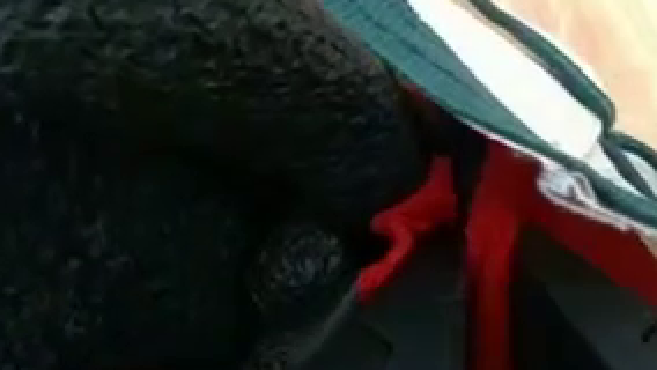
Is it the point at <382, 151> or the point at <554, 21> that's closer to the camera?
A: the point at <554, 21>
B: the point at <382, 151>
B

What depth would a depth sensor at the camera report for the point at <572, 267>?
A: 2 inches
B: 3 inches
B

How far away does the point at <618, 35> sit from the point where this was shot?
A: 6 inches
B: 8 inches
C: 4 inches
B

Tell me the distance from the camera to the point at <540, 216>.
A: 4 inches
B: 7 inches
A

